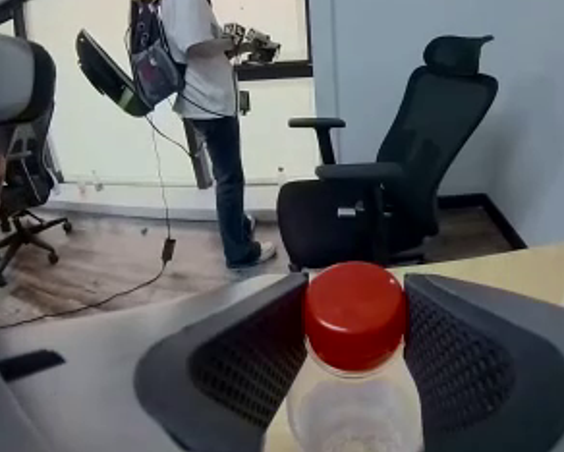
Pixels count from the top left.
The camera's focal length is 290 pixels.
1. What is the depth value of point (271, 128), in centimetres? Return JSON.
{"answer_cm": 184.6}
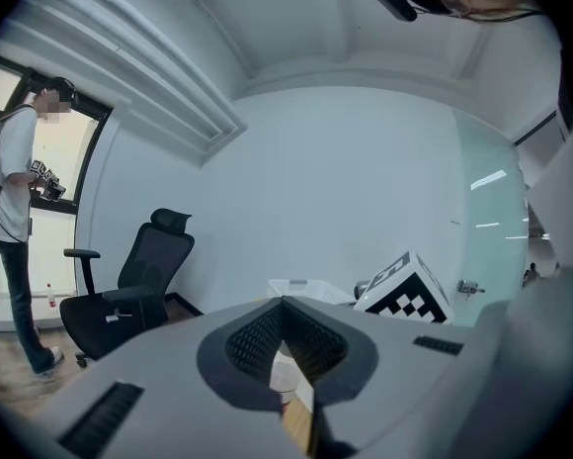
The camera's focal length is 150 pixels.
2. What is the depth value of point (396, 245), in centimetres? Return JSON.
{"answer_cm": 85.3}
